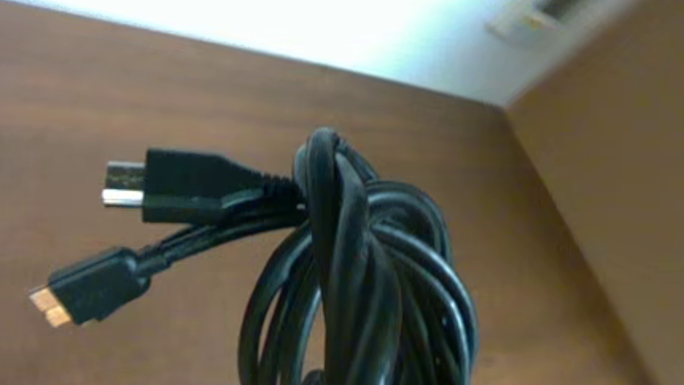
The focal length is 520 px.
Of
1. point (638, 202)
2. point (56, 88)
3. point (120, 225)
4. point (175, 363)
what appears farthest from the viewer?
point (638, 202)

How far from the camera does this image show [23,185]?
1.233 ft

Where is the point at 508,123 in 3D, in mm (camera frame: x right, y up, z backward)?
(312, 129, -968)

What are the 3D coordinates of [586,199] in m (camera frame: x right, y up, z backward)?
(0.421, -0.013, -0.879)

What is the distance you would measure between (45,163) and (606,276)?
2.696 feet

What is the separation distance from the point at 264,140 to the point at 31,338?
0.957 ft

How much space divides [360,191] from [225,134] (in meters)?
0.432

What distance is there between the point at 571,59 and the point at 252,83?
0.601m

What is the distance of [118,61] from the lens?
19.39 inches

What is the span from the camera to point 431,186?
2.265ft

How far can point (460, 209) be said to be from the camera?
704mm

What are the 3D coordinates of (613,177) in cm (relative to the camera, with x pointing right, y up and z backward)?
(45.1, 2.5, -84.7)

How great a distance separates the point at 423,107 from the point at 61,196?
546 mm

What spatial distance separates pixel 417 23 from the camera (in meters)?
0.694

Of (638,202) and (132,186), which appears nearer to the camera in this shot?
(132,186)

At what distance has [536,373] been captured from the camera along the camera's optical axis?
608 millimetres

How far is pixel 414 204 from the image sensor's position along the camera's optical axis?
0.140m

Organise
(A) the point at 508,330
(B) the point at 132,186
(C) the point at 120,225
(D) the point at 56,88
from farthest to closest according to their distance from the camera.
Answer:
(A) the point at 508,330 > (D) the point at 56,88 > (C) the point at 120,225 > (B) the point at 132,186

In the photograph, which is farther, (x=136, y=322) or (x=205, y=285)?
(x=205, y=285)

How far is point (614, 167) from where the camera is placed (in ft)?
2.781

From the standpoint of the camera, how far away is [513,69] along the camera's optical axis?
2.905 feet

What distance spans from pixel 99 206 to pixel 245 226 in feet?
1.005

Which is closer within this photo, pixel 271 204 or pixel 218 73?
pixel 271 204
